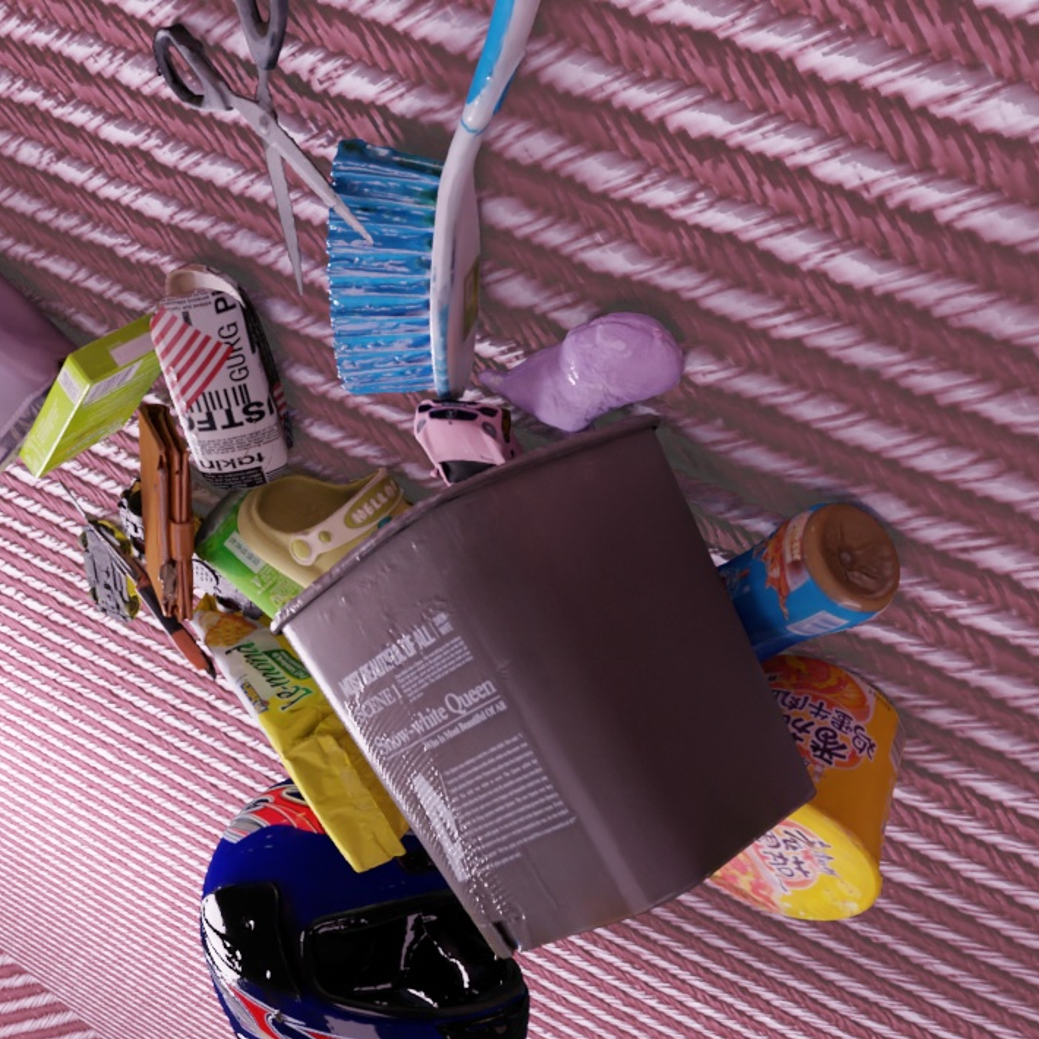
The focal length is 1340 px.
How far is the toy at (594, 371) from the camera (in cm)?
71.2
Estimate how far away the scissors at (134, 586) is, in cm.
104.8
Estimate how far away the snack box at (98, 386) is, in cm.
92.8
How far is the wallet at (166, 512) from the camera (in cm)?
96.1
